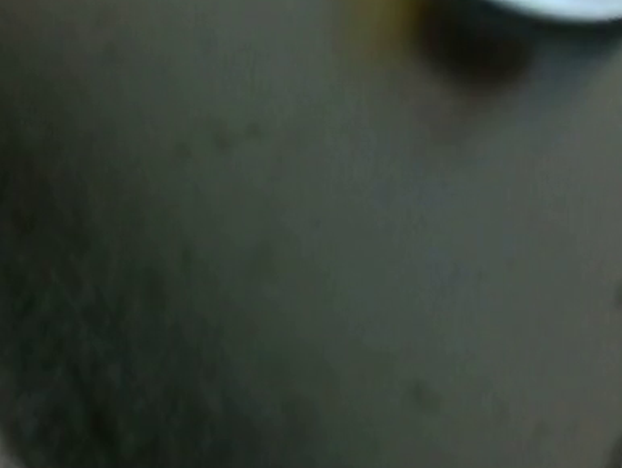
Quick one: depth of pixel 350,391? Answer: Estimated at 38.0 cm.
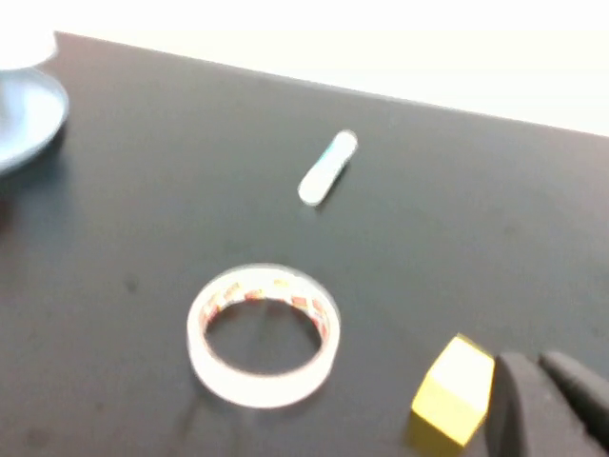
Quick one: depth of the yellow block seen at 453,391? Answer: Estimated at 30.6 cm.
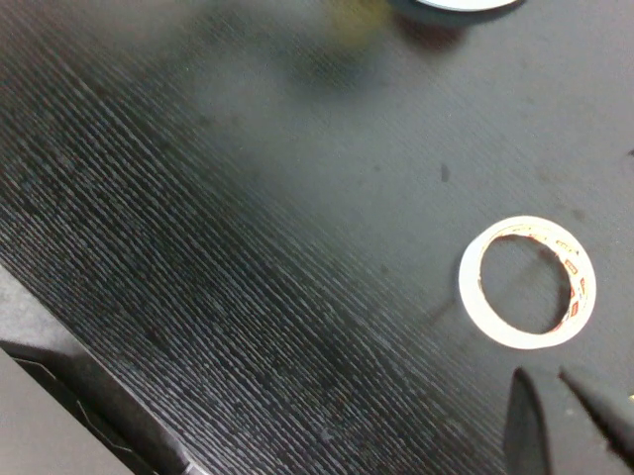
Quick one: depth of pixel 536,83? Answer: Estimated at 47.0 cm.
